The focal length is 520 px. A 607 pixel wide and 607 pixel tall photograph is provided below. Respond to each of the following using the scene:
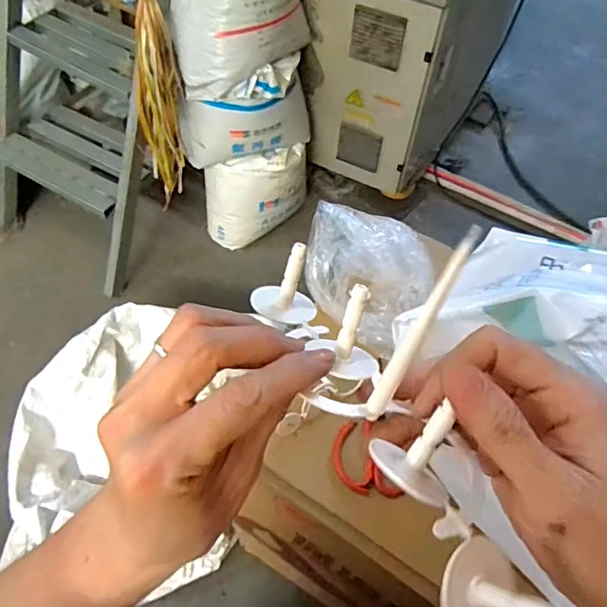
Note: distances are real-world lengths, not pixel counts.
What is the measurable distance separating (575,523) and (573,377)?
52mm

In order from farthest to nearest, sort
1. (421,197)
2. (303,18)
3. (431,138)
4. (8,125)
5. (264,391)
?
(421,197), (431,138), (8,125), (303,18), (264,391)

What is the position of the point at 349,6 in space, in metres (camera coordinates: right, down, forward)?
(0.115, -0.752, 1.283)

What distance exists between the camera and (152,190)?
5.439ft

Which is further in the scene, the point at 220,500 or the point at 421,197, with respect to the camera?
the point at 421,197

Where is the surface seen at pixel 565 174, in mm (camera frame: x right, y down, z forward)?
(988, -491, 1974)

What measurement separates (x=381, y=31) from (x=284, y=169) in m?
0.437

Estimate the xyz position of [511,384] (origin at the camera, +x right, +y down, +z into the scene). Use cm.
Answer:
(8.2, 3.1, 21.2)

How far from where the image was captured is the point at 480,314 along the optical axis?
557 mm

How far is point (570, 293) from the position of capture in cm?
51.4

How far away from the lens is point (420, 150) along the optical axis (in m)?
1.688

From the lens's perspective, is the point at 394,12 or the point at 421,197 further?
the point at 421,197

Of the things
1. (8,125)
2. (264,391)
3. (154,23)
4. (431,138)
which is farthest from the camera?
(431,138)

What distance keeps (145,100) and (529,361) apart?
124.8 centimetres

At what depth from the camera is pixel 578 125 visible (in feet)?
6.611

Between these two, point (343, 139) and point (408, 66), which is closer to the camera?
point (408, 66)

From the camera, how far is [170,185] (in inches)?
56.90

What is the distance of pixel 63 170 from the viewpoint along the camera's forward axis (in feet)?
4.520

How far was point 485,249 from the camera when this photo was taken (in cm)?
76.8

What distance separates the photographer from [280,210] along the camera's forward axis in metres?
1.586

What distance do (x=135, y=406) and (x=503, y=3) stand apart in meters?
1.768

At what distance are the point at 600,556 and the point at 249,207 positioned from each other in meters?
1.428

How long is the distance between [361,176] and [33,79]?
1025mm
